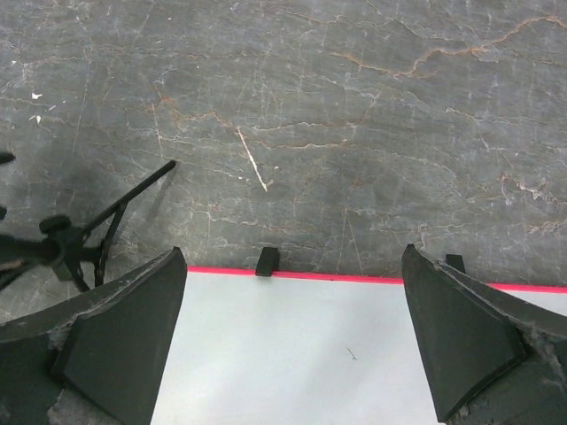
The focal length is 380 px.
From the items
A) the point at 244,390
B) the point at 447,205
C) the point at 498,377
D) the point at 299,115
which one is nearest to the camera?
the point at 498,377

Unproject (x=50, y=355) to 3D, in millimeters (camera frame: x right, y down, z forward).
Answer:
(-42, 26, 71)

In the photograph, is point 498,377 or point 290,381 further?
point 290,381

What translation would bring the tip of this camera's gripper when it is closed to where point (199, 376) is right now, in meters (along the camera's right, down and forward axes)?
(-0.063, 0.098, 0.120)

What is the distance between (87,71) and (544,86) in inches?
17.54

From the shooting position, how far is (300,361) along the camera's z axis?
266 millimetres

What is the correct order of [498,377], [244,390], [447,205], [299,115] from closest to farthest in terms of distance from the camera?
[498,377], [244,390], [447,205], [299,115]

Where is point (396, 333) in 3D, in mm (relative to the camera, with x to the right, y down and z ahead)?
(82, 88, 276)

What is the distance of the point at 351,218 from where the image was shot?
13.59 inches

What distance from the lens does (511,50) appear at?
1.172 ft

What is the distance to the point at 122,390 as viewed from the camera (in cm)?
9.8

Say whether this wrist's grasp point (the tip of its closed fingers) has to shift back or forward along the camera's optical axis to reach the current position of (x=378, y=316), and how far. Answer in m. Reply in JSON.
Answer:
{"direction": "forward", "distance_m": 0.136}

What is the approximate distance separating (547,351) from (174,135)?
0.36 metres

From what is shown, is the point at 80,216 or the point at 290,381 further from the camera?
the point at 80,216

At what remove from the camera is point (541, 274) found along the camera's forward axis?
0.32 m

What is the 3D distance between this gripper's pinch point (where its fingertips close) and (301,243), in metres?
0.20

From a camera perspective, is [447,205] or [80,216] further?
[80,216]

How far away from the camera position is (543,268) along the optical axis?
325 mm

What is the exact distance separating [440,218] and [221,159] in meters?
0.21

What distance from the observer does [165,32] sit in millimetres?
390

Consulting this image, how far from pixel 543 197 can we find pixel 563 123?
73mm

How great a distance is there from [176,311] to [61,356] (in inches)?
2.58

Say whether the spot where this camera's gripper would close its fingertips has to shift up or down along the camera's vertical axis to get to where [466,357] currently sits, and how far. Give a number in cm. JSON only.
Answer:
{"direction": "down", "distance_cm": 1.9}

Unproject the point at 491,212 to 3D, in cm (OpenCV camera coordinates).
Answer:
(18.6, 0.0, 33.6)

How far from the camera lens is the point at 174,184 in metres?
0.36

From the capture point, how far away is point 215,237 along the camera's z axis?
0.35 metres

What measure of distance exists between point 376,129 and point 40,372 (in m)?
0.33
